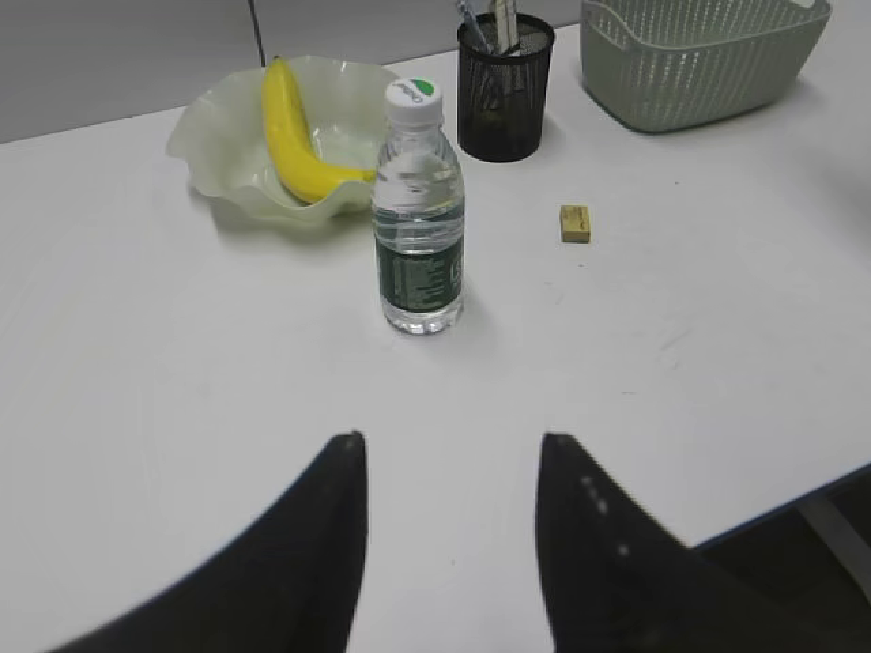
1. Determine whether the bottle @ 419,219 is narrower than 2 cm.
No
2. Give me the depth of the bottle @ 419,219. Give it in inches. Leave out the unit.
15.0
